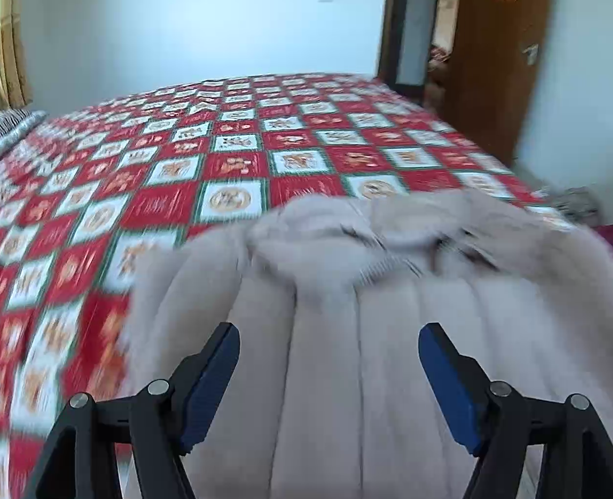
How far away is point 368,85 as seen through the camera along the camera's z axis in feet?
2.956

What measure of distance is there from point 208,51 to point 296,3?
0.647 m

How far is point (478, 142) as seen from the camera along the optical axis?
6.492 feet

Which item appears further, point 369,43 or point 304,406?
point 369,43

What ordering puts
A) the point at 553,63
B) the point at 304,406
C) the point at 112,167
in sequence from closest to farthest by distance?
the point at 304,406
the point at 112,167
the point at 553,63

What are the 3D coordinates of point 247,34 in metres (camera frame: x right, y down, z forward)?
(-0.404, -1.359, 1.552)

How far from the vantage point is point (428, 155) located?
491 millimetres

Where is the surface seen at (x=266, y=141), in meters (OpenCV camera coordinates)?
(-0.070, -0.183, 0.494)

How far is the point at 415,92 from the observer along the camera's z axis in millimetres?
3227

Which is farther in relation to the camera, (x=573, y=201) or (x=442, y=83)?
(x=442, y=83)

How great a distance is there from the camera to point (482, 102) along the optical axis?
1811mm

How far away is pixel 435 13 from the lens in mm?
2614

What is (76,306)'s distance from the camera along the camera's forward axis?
22.3 cm

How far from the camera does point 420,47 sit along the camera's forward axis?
299.7cm

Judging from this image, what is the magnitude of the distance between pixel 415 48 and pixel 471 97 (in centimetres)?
169.7

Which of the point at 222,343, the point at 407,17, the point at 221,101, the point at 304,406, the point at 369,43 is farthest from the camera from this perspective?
the point at 407,17

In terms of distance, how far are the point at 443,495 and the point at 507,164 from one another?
2258mm

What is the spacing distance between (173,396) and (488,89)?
2464mm

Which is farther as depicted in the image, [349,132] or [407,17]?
[407,17]

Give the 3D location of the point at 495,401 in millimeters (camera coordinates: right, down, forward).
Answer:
(49, 41, 61)

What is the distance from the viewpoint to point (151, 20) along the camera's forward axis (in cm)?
129.1

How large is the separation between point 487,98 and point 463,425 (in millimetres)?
2429

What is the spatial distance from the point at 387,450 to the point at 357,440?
0.018 m
